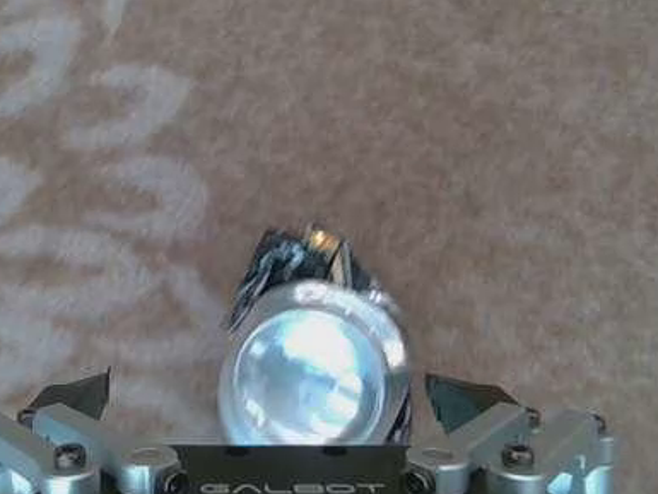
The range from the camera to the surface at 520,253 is 11.3 inches.
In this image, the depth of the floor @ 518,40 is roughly 12.3 inches.
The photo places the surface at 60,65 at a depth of 10.2 inches.
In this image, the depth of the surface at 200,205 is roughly 10.1 inches.
